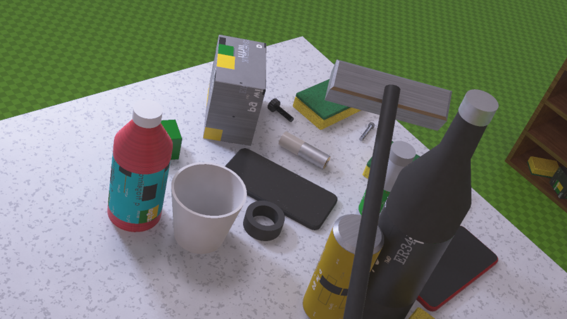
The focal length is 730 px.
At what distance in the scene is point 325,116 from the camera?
1023mm

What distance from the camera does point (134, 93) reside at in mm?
1006

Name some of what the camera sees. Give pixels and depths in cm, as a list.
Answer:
- box [235, 90]: 91.7 cm
- bolt [367, 131]: 105.0 cm
- phone [456, 269]: 89.4 cm
- can [336, 269]: 73.4 cm

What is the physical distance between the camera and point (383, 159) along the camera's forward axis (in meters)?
0.509

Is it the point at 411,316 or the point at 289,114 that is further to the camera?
the point at 289,114

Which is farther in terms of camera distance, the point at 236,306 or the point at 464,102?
the point at 236,306

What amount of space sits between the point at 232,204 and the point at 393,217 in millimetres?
203

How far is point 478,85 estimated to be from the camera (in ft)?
9.366

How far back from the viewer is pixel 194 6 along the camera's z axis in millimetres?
2803

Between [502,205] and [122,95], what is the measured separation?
168.2 cm

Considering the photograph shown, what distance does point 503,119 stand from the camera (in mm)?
2730

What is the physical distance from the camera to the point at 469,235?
942 mm

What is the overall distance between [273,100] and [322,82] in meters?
0.089

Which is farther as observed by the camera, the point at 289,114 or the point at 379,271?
the point at 289,114

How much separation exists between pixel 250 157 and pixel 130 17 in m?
1.852

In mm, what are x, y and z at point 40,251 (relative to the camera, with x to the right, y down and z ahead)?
(-261, 99, 787)

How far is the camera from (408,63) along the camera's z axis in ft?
9.369

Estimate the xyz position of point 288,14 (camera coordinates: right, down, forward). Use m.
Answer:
(0.021, -0.575, 2.914)
